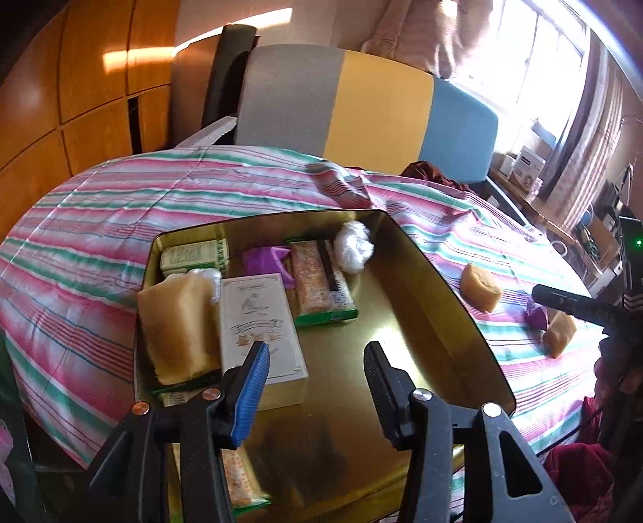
From where this photo was taken, how far away is the point at (394, 325)? Tell me briefly.
25 centimetres from the camera.
From where this photo was taken, how far away is the point at (454, 256)? Tell me briefly.
36 centimetres from the camera.
From where this photo was taken, how far away is the point at (240, 94)? Tell me briefly.
75 centimetres from the camera.
From where this photo was taken, how far away is the point at (205, 375)? Tell me briefly.
15 centimetres from the camera.
